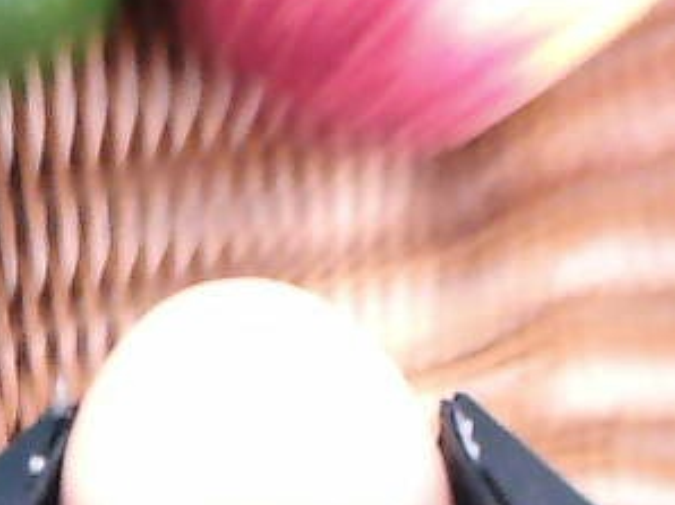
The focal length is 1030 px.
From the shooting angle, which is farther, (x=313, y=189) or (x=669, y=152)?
(x=313, y=189)

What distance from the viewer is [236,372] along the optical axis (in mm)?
105

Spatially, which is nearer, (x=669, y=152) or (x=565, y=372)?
(x=669, y=152)

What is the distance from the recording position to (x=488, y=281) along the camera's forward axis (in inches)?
8.02

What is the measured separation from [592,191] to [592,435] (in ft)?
0.15

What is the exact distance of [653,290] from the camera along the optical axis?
178 millimetres

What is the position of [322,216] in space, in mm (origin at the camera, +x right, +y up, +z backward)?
(-3, 7, -198)

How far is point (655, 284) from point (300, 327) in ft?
0.29

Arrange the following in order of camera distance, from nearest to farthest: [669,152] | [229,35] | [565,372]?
[229,35] → [669,152] → [565,372]

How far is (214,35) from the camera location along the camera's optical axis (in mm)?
146

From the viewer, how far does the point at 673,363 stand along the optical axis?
17.7 cm

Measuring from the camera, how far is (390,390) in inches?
4.46

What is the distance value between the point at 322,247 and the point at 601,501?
6.8cm

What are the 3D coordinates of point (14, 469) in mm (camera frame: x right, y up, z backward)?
(-33, -22, -106)

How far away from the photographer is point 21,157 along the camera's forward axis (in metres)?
0.19

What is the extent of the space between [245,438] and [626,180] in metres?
0.10

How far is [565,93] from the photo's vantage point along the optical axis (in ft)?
0.61

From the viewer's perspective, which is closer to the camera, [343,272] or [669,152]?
[669,152]

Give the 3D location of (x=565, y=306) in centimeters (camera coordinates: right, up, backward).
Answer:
(4.2, -1.0, -19.4)

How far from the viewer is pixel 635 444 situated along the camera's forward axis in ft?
0.61

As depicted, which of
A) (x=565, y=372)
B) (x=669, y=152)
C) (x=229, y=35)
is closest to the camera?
(x=229, y=35)

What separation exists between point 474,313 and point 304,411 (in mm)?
104

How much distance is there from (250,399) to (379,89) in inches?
2.13
